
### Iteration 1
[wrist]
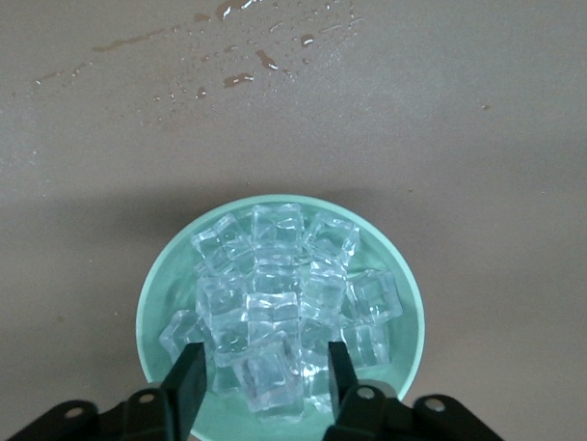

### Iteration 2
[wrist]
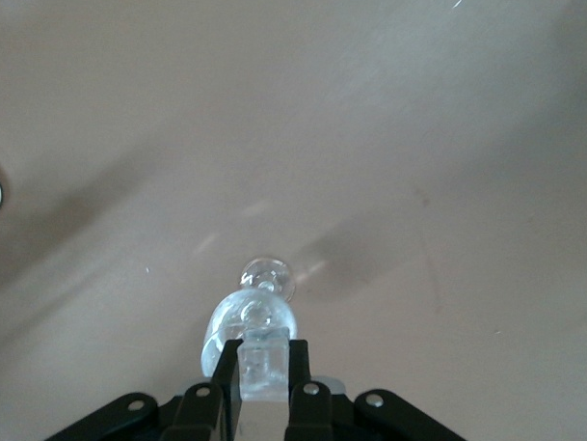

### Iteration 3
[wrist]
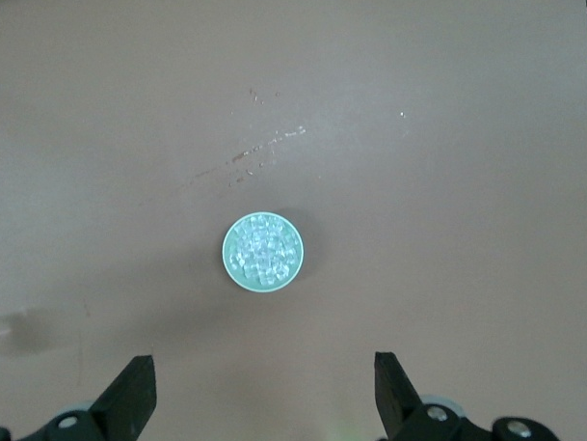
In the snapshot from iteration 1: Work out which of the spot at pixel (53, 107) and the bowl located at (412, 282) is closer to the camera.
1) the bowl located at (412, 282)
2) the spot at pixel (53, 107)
1) the bowl located at (412, 282)
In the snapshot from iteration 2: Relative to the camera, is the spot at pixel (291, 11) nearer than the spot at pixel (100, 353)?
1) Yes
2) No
1) Yes
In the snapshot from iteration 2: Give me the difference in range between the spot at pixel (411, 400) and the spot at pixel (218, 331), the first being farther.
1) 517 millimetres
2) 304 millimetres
2) 304 millimetres
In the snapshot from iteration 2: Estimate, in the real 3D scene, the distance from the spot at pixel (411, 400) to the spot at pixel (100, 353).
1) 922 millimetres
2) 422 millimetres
2) 422 millimetres
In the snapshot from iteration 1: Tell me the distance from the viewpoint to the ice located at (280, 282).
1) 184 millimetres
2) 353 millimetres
1) 184 millimetres
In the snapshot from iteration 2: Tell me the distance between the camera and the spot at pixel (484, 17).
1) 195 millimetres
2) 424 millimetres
2) 424 millimetres
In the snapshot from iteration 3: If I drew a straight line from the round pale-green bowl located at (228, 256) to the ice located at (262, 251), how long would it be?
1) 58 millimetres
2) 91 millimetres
1) 58 millimetres
